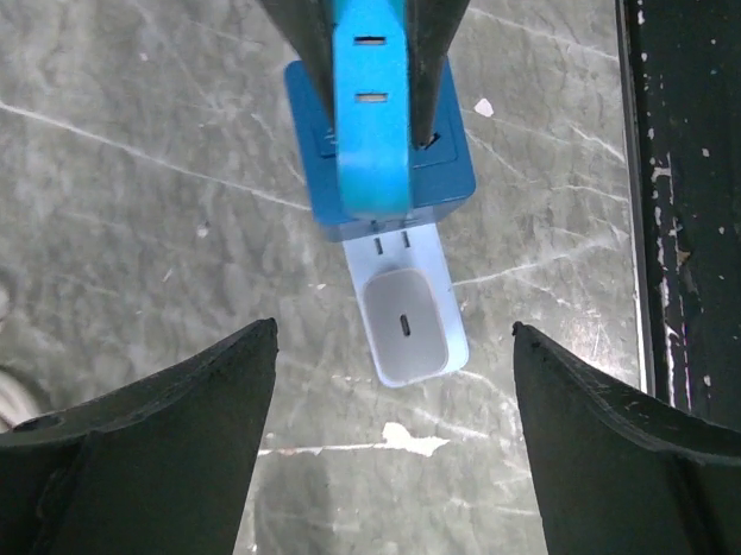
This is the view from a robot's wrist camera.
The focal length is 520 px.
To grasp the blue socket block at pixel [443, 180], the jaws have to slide right.
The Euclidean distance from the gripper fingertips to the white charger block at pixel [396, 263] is 9.0 centimeters.
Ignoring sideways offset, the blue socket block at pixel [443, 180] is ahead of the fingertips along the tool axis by 5.9 centimeters.
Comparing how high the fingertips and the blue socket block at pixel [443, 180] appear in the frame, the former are lower.
